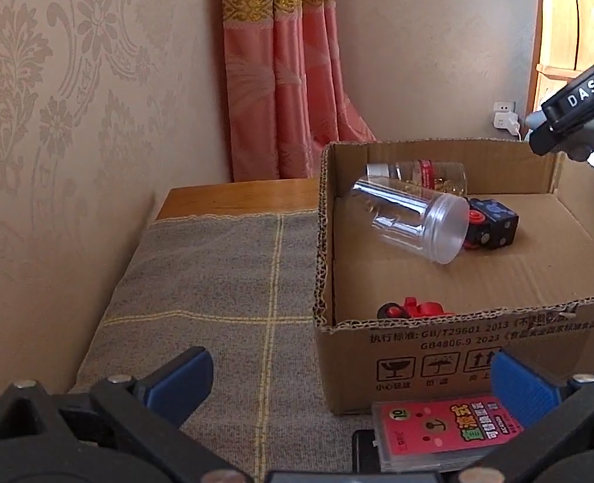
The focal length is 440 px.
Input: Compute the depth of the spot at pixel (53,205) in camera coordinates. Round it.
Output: 12 inches
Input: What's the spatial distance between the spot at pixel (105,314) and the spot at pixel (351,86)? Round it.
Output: 49 inches
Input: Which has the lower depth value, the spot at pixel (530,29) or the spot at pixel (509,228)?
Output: the spot at pixel (509,228)
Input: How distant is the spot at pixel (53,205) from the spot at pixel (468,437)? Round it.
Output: 12 inches
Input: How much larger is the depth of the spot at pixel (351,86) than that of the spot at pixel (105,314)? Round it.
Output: 41 inches
